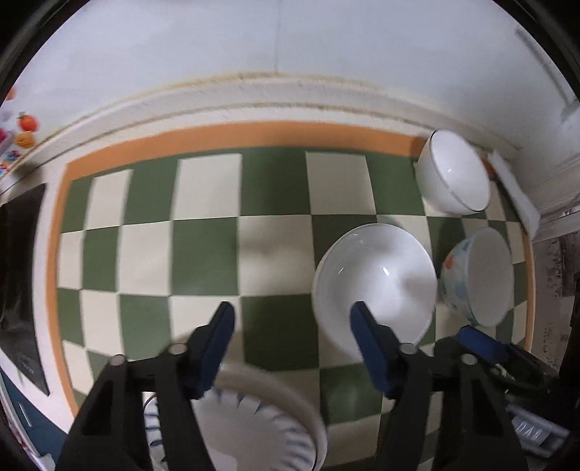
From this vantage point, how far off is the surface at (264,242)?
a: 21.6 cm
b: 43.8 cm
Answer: a
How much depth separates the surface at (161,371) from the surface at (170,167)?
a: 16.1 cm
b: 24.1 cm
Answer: a
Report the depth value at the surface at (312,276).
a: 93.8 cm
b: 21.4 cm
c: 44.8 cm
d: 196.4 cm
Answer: b
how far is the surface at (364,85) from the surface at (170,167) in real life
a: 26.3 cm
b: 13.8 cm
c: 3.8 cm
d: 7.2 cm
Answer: a
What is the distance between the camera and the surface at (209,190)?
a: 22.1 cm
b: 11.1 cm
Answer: a
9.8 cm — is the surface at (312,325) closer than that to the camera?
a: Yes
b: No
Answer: b
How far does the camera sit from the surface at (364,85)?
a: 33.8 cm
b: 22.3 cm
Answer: b
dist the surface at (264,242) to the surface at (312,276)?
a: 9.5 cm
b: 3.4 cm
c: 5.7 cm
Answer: c
